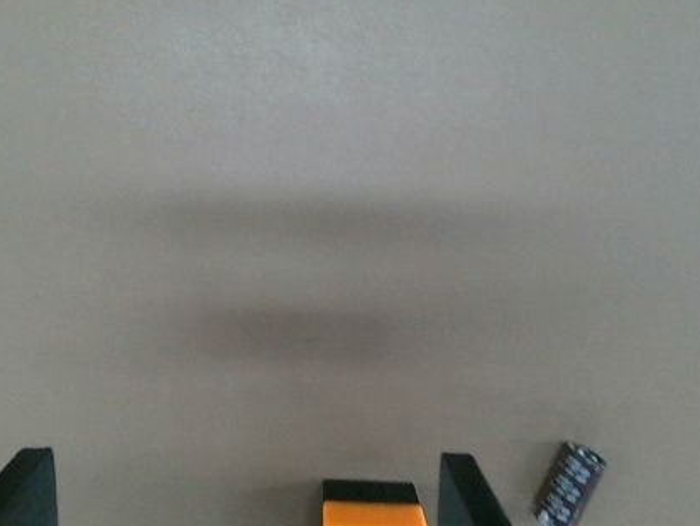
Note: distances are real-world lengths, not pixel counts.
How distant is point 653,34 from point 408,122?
177 millimetres

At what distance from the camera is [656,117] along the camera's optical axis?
0.467 m

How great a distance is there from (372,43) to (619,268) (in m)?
0.239

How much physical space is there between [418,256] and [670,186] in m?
0.184

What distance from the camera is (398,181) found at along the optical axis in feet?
1.526

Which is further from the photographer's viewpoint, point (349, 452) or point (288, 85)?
point (349, 452)

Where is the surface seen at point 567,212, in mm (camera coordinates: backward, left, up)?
(-477, -154, 37)

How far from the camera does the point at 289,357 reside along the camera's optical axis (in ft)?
1.598

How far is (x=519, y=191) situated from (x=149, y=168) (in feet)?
0.862

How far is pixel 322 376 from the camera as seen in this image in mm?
492

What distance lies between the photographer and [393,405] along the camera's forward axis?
0.500 metres

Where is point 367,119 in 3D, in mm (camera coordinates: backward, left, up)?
(-454, -12, 100)

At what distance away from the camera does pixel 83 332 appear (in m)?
0.473

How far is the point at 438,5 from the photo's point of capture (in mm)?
441

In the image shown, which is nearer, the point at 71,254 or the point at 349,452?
the point at 71,254

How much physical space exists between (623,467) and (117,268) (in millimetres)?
409

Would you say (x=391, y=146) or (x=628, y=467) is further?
(x=628, y=467)

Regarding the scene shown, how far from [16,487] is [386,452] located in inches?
15.91

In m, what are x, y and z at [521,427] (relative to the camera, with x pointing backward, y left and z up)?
(-0.510, -0.128, -0.123)

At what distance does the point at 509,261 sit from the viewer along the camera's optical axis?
482 mm

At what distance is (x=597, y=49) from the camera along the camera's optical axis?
45.5cm
